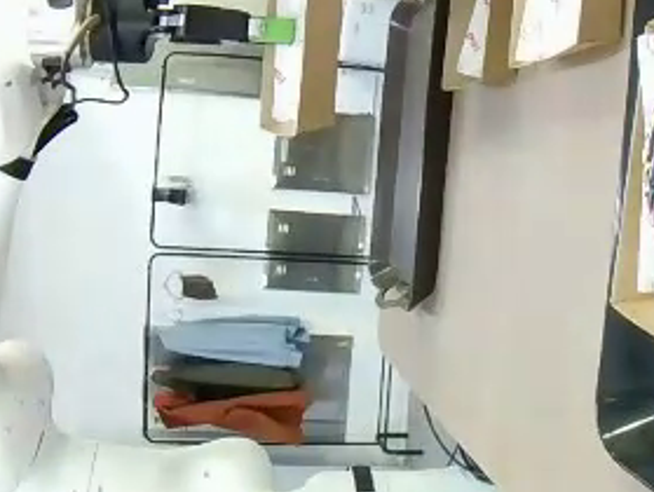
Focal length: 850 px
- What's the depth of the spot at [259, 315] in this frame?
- 4.33 meters
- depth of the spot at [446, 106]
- 0.89 meters
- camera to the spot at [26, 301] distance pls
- 4.28 meters
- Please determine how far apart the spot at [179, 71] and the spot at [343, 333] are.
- 1.58 meters
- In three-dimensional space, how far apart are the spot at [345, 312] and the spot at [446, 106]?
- 3.47 meters
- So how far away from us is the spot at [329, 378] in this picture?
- 4.34 meters
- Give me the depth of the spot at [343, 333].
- 4.33 meters
